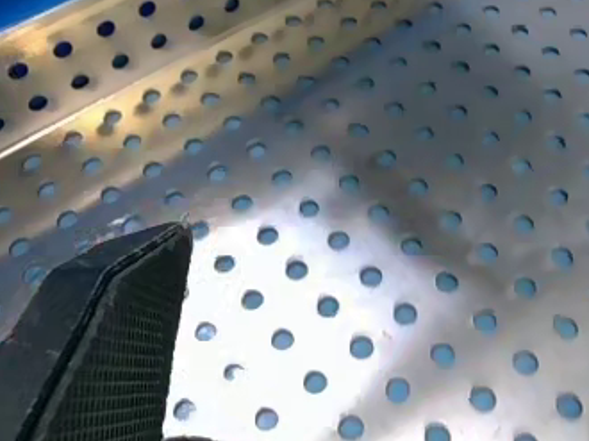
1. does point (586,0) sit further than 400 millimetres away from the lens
nope
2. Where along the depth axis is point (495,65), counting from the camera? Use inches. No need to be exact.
10 inches
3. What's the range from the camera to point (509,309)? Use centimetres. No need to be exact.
19 centimetres
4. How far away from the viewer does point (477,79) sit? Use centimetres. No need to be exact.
24 centimetres
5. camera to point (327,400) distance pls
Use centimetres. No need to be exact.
18 centimetres
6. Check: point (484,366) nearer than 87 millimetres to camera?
nope
